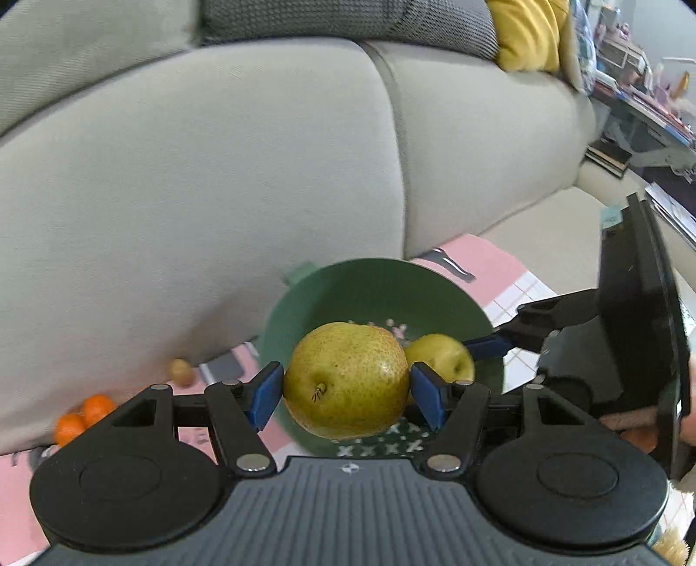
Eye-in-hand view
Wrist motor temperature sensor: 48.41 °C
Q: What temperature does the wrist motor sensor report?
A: The wrist motor sensor reports 48.41 °C.
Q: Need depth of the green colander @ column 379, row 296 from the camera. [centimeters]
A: 31.9 cm
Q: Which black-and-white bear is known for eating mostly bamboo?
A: The giant panda
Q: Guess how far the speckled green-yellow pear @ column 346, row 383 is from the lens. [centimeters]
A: 12.1 cm
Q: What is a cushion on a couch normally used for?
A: It is used to make sitting or leaning back more comfortable.
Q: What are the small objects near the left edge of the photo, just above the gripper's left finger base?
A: They are small orange fruits.
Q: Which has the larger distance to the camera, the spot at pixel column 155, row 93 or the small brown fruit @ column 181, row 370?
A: The small brown fruit @ column 181, row 370
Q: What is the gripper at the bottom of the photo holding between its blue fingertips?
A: It is holding a greenish-yellow pear.
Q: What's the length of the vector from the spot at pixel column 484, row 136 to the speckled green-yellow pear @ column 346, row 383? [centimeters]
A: 52.4 cm
